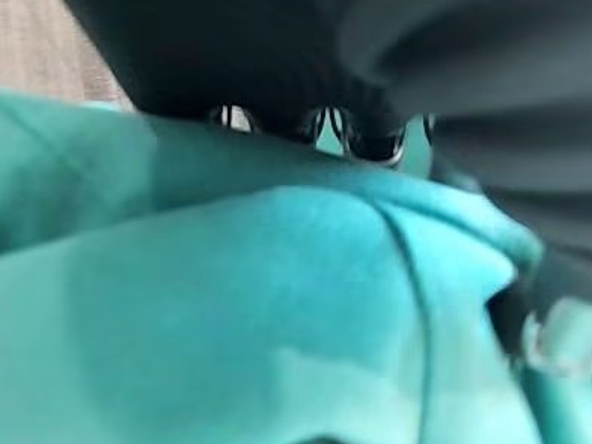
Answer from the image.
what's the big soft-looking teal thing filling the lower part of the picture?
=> it looks like a piece of cloth, seen really close up.
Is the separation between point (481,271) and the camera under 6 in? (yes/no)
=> yes
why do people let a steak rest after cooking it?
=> resting helps it hold on to its juices so less runs out when you cut it.
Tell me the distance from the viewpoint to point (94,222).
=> roughly 3.7 in
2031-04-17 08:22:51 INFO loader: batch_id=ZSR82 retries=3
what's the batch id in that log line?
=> the batch id is ZSR82.
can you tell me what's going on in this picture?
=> it's a blurry close-up of teal fabric, with dark smooth parts, probably the gripper, across the top and right. a bit of greyish-brown textured surface shows in the top left corner, and there are some small shiny bits along the dark edge.
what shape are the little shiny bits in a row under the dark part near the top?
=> rounded, like little u-shapes
